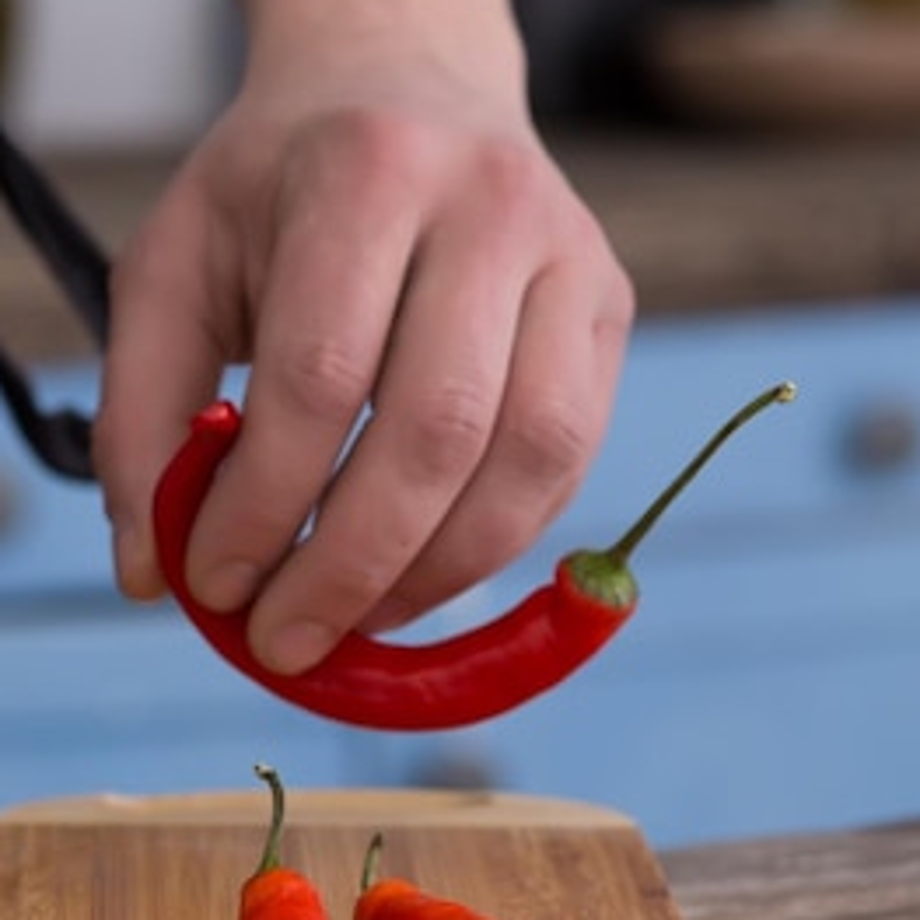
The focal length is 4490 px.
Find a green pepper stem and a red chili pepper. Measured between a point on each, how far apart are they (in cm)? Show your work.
Green pepper stem: at (694, 470), depth ≈ 81.0 cm
Red chili pepper: at (442, 662), depth ≈ 89.1 cm
Difference across the image ≈ 5.0 cm
Depth difference = 89.1 − 81.0 = 8.1 cm
Straight-line distance = √(difference across the image² + depth difference²) = √(5.0² + 8.1²) = 9.5 cm
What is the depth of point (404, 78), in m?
0.891
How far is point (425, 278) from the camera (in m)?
0.849
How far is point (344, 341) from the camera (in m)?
0.842
